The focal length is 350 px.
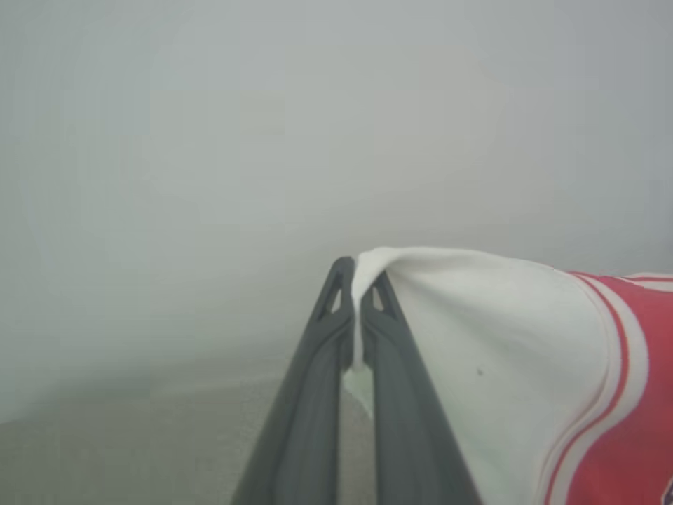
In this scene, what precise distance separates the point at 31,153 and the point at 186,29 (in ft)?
0.766

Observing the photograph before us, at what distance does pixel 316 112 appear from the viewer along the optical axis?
1.355 feet

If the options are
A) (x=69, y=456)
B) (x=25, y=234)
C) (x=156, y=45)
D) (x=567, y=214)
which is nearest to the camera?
(x=69, y=456)

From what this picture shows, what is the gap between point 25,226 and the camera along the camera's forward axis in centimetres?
45.8

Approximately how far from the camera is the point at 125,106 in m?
0.396

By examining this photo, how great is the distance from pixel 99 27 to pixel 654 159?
2.488 feet

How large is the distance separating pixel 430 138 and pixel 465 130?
4.9cm

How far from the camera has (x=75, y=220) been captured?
45.8 centimetres

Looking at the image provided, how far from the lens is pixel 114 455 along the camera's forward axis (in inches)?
12.97

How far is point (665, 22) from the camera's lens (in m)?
0.384

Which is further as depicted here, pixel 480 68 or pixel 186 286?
pixel 186 286

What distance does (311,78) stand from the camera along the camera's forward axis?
0.395 metres

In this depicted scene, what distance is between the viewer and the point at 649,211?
0.529 meters

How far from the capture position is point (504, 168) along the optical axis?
0.468 meters

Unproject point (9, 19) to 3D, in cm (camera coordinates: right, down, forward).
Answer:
(-32.7, -23.2, 34.6)

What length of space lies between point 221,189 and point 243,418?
0.884ft

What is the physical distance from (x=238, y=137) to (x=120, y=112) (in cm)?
12.7

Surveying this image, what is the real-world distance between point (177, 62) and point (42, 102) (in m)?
0.154

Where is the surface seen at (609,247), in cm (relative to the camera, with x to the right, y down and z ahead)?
(48.3, -0.8, 55.9)

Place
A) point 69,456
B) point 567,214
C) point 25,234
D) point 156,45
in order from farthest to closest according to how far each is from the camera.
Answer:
point 567,214, point 25,234, point 156,45, point 69,456

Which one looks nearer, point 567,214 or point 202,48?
point 202,48

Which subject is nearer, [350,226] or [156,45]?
[156,45]

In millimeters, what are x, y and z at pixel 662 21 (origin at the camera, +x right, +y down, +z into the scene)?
(427, -305, 383)
